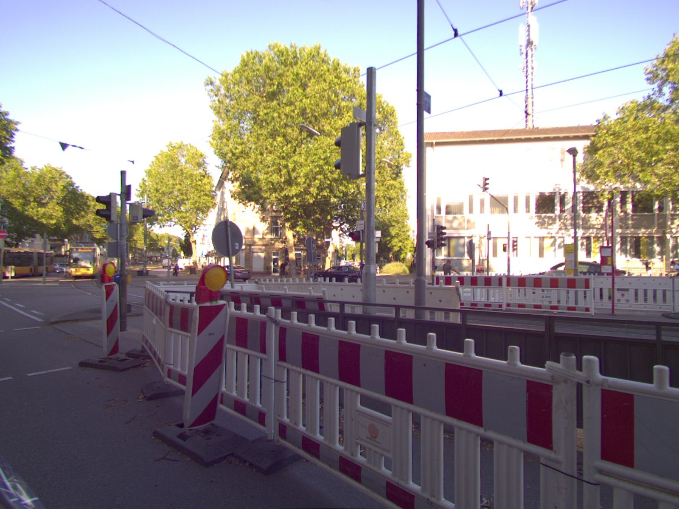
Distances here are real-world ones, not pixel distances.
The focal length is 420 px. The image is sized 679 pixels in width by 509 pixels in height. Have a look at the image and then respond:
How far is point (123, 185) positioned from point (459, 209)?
117ft

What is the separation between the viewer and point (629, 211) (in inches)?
1399

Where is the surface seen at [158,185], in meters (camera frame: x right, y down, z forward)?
(-24.78, -9.08, 57.20)

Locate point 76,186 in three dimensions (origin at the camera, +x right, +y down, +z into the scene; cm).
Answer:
(-4444, -1113, 7053)

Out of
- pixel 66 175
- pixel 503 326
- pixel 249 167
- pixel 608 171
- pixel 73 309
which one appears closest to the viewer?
pixel 503 326

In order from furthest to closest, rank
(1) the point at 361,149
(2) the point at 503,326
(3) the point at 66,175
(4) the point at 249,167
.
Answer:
(3) the point at 66,175
(4) the point at 249,167
(2) the point at 503,326
(1) the point at 361,149

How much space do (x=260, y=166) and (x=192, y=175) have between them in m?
25.7

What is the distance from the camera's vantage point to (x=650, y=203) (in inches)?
1481

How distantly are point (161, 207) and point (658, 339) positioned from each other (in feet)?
227

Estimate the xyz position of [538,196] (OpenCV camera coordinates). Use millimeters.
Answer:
(18912, -5397, 40613)

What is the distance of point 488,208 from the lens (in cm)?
3738

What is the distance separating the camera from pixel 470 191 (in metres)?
37.6

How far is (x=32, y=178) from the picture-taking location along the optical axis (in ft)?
204

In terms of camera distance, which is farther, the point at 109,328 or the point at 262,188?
the point at 262,188

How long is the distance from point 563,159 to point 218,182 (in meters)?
54.4

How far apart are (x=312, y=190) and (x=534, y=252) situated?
65.4ft

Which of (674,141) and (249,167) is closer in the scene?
(674,141)

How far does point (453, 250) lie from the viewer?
1509 inches

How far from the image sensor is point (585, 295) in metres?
12.3

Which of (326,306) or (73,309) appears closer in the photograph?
(326,306)

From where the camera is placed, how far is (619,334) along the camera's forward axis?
29.5ft

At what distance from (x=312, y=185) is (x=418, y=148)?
101 feet

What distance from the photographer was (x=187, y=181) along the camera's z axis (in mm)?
56985
